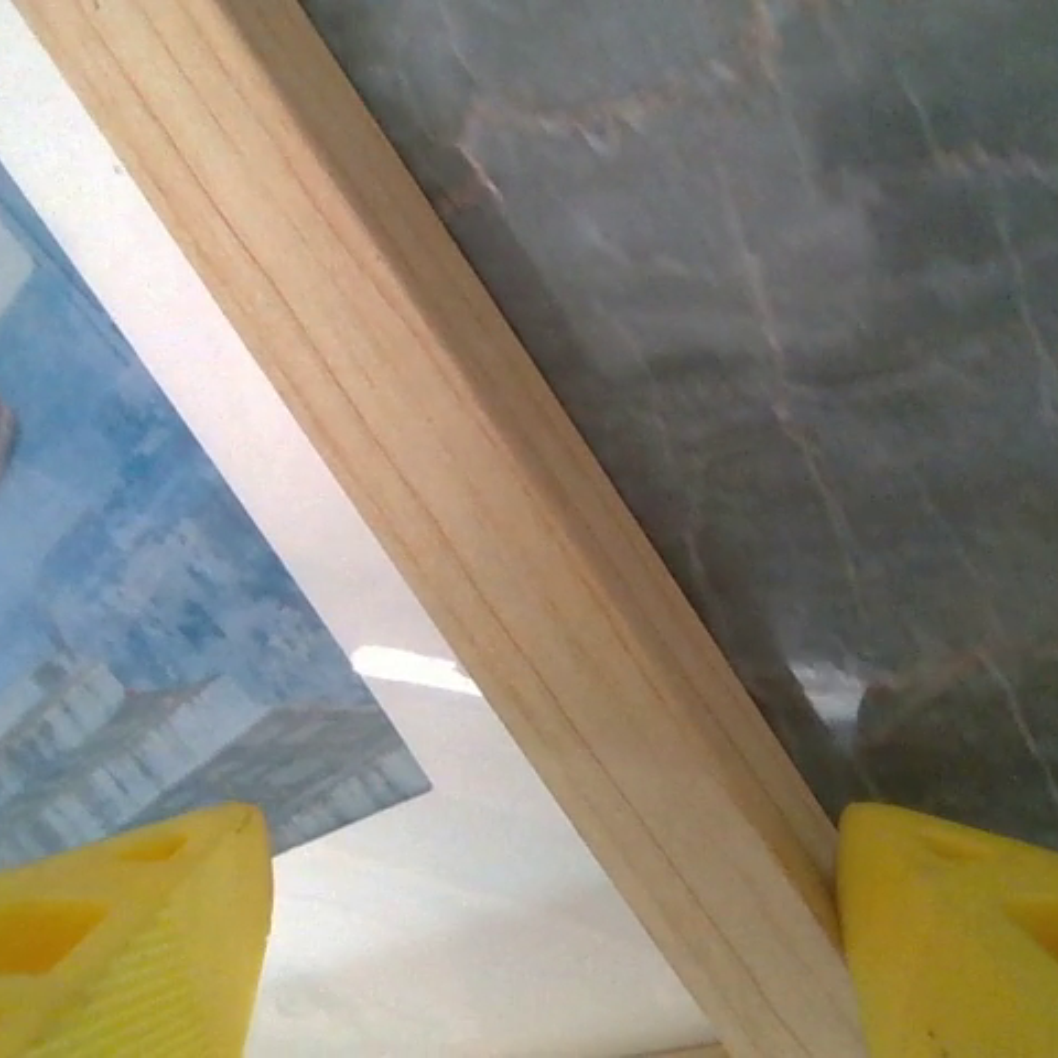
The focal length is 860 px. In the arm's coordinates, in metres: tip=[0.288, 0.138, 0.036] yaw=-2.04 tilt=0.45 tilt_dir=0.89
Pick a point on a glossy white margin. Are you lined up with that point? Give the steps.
Glossy white margin: at (455, 924)
Going straight down, the gripper lands at: (566, 824)
Offset right in the image ≈ -0.024 m
Offset up in the image ≈ -0.038 m
Image right, in the arm's axes = (cos(yaw), sin(yaw)) = (cos(-2.04), sin(-2.04)) = (-0.452, -0.892)
Image up, in the arm's axes = (-sin(yaw), cos(yaw)) = (0.892, -0.452)
Move = offset right × image right + offset up × image up = -0.024 × (-0.452, -0.892) + (-0.038) × (0.892, -0.452) = (-0.023, 0.039) m
New position = tip + move = (0.288, 0.138) + (-0.023, 0.039) = (0.265, 0.177) m
Length of the move = √((-0.023)² + 0.039²) = 0.045 m
Lined up (within 0.02 m)? 0.045 ≥ 0.02, so no
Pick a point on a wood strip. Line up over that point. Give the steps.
Wood strip: at (223, 104)
Going straight down, the gripper lands at: (566, 824)
Offset right in the image ≈ -0.036 m
Offset up in the image ≈ 0.075 m
Image right, in the arm's axes = (cos(yaw), sin(yaw)) = (cos(-2.04), sin(-2.04)) = (-0.452, -0.892)
Image up, in the arm's axes = (-sin(yaw), cos(yaw)) = (0.892, -0.452)
Move = offset right × image right + offset up × image up = -0.036 × (-0.452, -0.892) + 0.075 × (0.892, -0.452) = (0.083, -0.002) m
New position = tip + move = (0.288, 0.138) + (0.083, -0.002) = (0.371, 0.136) m
Length of the move = √(0.083² + (-0.002)²) = 0.083 m
Already lined up (within 0.02 m)? 0.083 ≥ 0.02, so no
